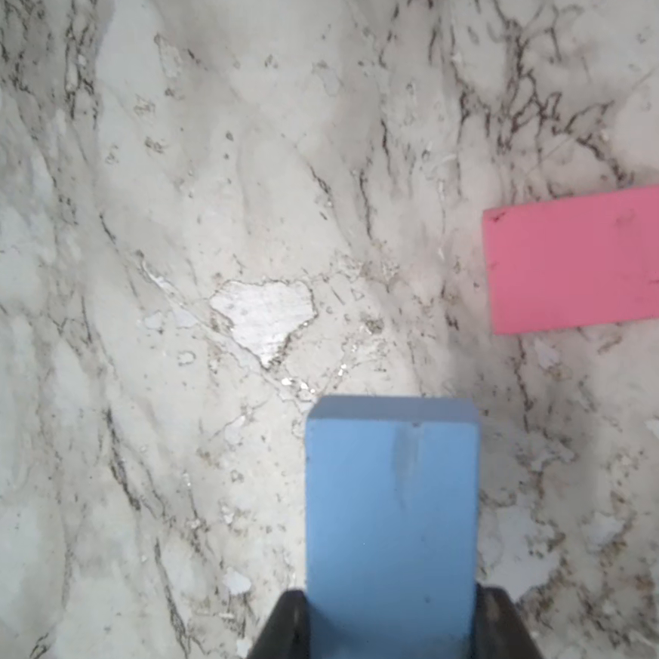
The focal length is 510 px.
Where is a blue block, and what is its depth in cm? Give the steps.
Location: (388, 448)
Edges: (307, 584), (475, 587)
Apparent size = √((475 − 307)² + (587 − 584)²) = 168 px
True size ≈ 2.8 cm
Distance from the camera = focal length × true size / apparent size = 510 × 2.8 / 168 = 8.5 cm
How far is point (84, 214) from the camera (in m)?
0.15
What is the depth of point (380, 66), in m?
0.14
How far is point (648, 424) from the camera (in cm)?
13.2
